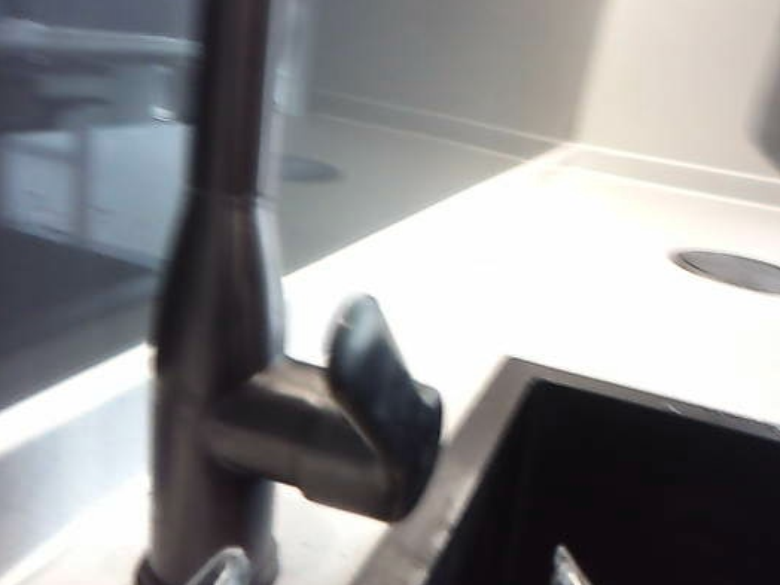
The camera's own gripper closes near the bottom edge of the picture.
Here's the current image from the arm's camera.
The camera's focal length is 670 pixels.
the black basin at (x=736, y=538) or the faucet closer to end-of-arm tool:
faucet
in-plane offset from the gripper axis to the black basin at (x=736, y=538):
17.8 cm right, then 25.1 cm down
